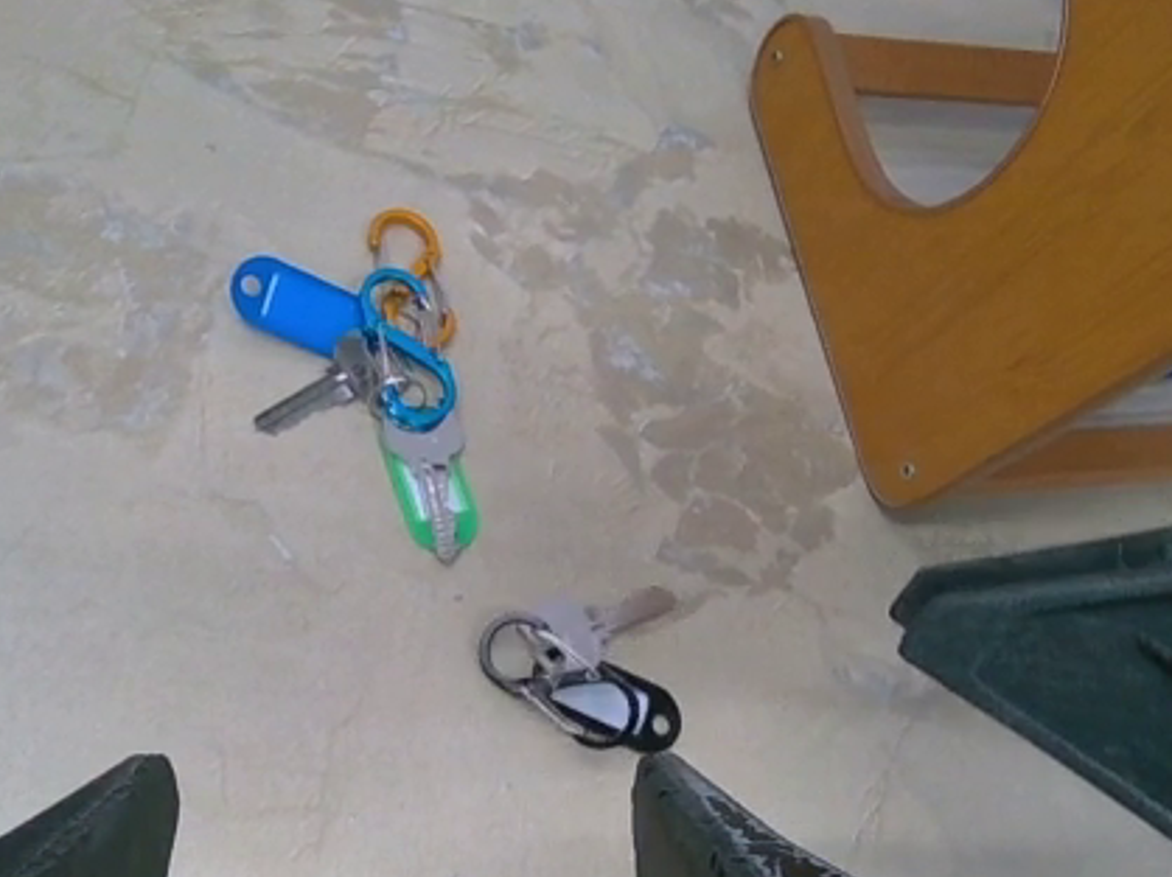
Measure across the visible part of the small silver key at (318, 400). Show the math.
Physical size ≈ 3.4 cm
Edges: (290, 426), (371, 353)
Size in the image = sqrt((371 - 290)^2 + (426 - 353)^2) = 109 px
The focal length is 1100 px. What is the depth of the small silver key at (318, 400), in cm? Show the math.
Distance = focal length * physical size / size in the image = 1100 * 3.4 / 109 = 34.3 cm
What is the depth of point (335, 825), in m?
0.294
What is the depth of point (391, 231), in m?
0.358
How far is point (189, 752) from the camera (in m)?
0.289
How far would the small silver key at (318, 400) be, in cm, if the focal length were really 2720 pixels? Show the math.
Distance = focal length * physical size / size in the image = 2720 * 3.4 / 109 = 84.8 cm
